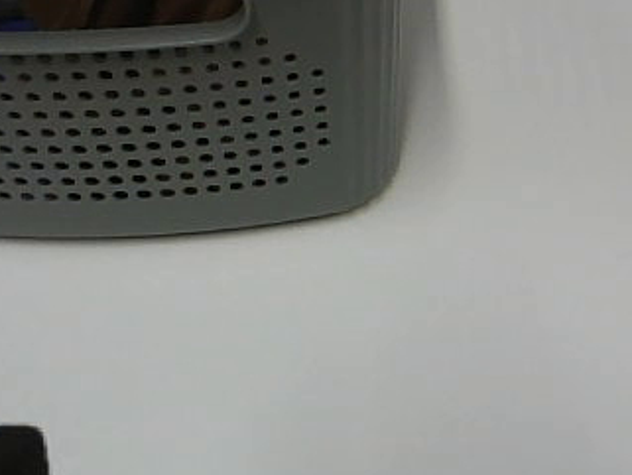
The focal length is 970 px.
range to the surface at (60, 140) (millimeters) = 412
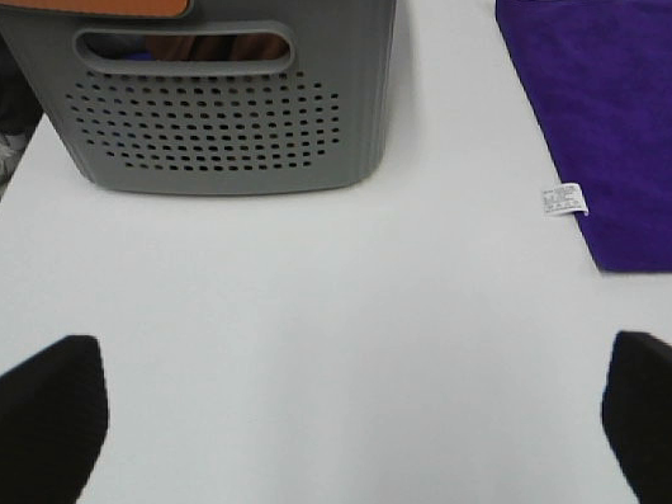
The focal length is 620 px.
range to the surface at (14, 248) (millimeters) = 440
